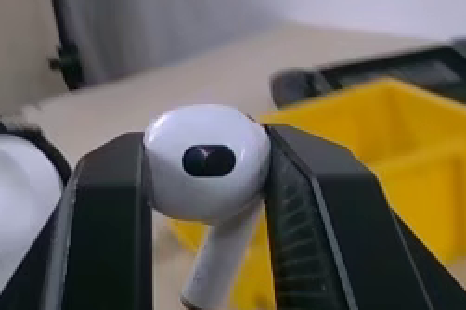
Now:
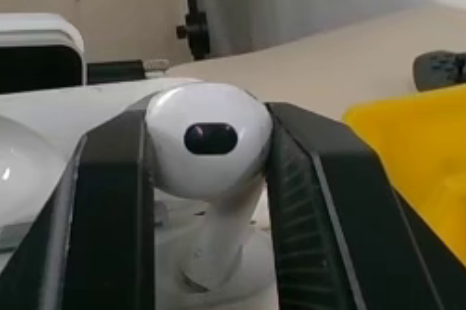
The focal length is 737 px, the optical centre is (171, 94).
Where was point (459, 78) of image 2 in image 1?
[310, 93]
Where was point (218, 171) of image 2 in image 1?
moved
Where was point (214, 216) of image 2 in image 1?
on the gripper
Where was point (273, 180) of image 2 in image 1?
on the gripper
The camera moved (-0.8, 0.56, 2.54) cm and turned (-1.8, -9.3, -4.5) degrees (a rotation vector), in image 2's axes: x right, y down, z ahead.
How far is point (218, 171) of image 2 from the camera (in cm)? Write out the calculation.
In image 1: it moved, so can't triangulate
Depth ≈ 9.3 cm
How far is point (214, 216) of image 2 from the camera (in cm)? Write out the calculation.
In image 1: it moves with the camera, so can't triangulate
Depth ≈ 10.1 cm
